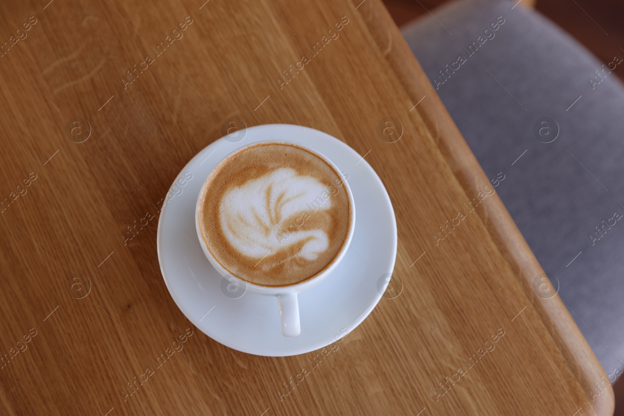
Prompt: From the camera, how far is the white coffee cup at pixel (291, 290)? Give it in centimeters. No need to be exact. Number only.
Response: 35

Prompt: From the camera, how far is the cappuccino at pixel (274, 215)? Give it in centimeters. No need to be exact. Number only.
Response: 36

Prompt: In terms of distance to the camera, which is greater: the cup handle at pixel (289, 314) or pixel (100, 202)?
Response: pixel (100, 202)

